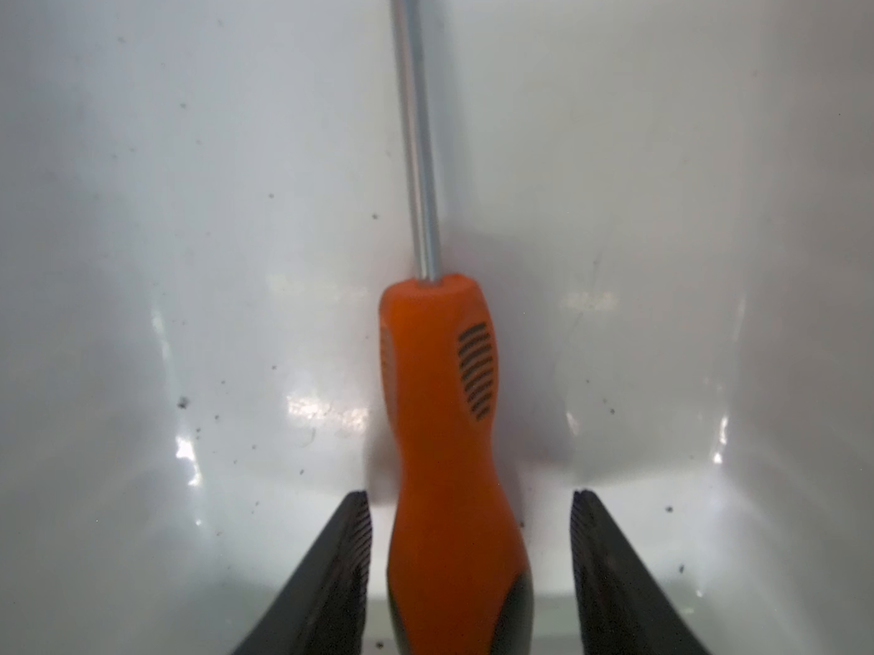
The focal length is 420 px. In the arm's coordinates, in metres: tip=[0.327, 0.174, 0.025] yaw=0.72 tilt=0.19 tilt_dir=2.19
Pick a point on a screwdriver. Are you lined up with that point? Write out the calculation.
Screwdriver: pixel (446, 430)
Going straight down, the gripper lands at: (486, 520)
Offset right in the image ≈ -0.009 m
Offset up in the image ≈ 0.028 m
Image right, in the arm's axes = (cos(yaw), sin(yaw)) = (cos(0.72), sin(0.72)) = (0.752, 0.659)
Image up, in the arm's axes = (-sin(yaw), cos(yaw)) = (-0.659, 0.752)
Move = offset right × image right + offset up × image up = -0.009 × (0.752, 0.659) + 0.028 × (-0.659, 0.752) = (-0.025, 0.015) m
New position = tip + move = (0.327, 0.174) + (-0.025, 0.015) = (0.302, 0.189) m
Length of the move = √((-0.025)² + 0.015²) = 0.029 m
Lined up (within 0.02 m)? 0.029 ≥ 0.02, so no
